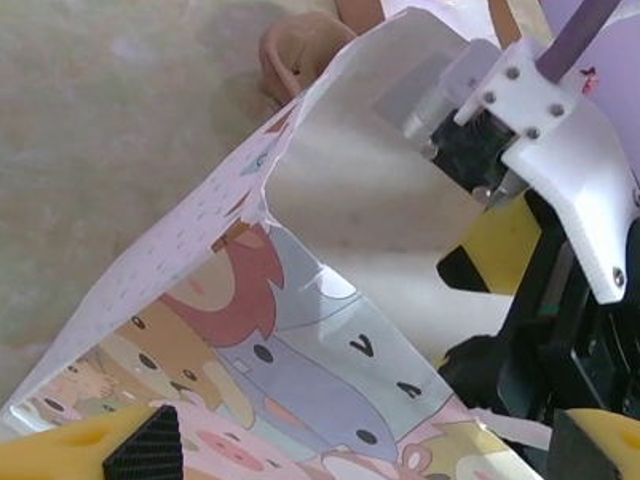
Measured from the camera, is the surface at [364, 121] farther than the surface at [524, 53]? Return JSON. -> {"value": true}
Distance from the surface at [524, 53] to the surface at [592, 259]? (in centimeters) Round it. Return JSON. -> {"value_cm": 6}
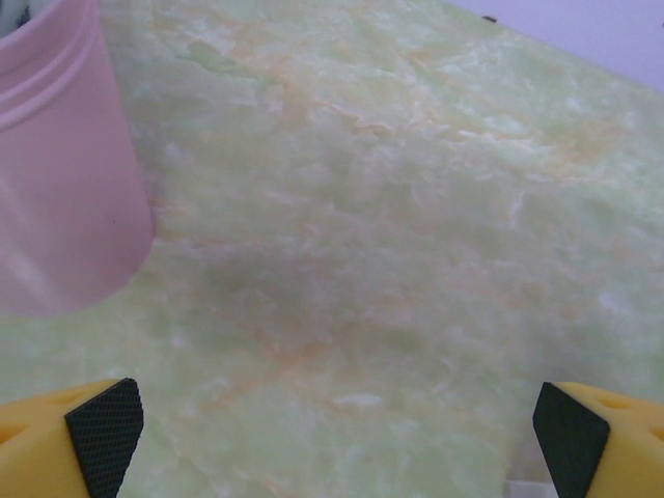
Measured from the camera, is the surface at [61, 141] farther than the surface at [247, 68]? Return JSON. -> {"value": false}
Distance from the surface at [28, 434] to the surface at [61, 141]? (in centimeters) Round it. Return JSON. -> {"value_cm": 10}
